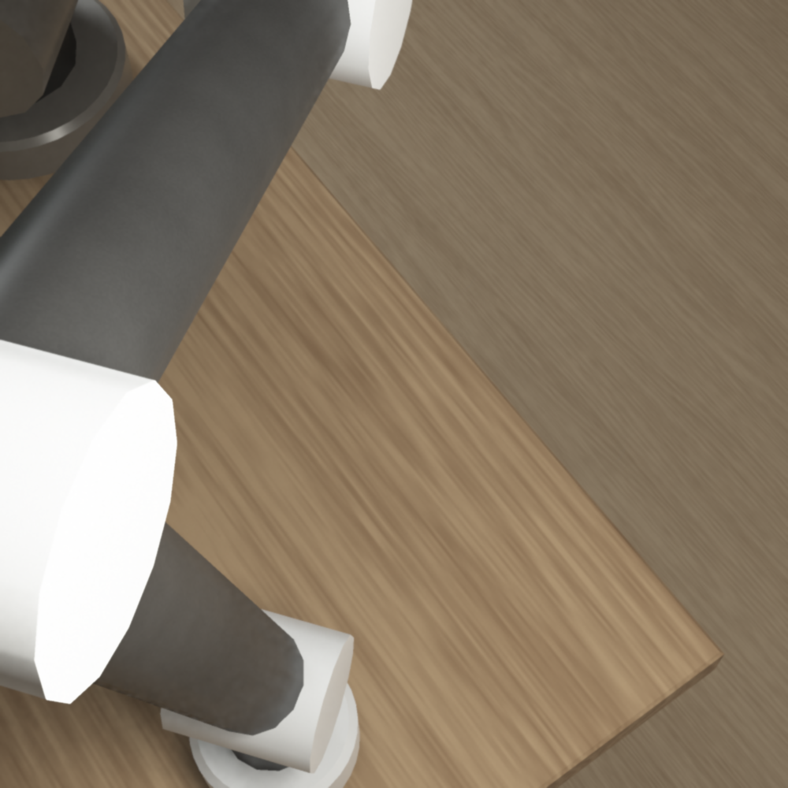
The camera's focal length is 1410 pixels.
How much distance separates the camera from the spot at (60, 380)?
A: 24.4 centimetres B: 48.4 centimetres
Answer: A
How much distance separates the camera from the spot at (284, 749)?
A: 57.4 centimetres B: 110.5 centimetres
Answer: A
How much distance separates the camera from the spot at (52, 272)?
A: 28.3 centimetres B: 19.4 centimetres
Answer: A
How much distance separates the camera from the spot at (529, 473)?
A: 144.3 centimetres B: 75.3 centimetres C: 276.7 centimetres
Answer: B
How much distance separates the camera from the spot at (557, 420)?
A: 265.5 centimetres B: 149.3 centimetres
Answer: B
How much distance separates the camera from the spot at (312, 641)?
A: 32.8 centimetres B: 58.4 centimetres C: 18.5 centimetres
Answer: B
